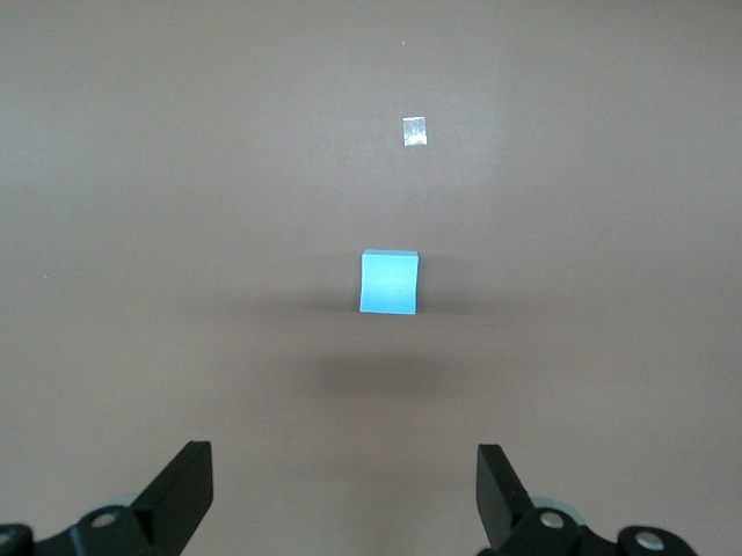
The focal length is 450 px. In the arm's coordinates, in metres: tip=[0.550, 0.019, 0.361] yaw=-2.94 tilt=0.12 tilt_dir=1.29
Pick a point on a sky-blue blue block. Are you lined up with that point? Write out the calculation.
Sky-blue blue block: at (387, 271)
Going straight down, the gripper lands at: (380, 286)
Error right in the picture ≈ 0.007 m
Error up in the picture ≈ 0.015 m
Picture right, in the arm's axes = (cos(yaw), sin(yaw)) = (cos(-2.94), sin(-2.94)) = (-0.980, -0.200)
Picture up, in the arm's axes = (-sin(yaw), cos(yaw)) = (0.200, -0.980)
Move = error right · picture right + error up · picture up = 0.007 · (-0.980, -0.200) + 0.015 · (0.200, -0.980) = (-0.004, -0.016) m
Goal = tip + move = (0.550, 0.019) + (-0.004, -0.016) = (0.546, 0.003) m
Distance to move = √((-0.004)² + (-0.016)²) = 0.016 m
Lined up (within 0.02 m)? 0.016 < 0.02, so yes
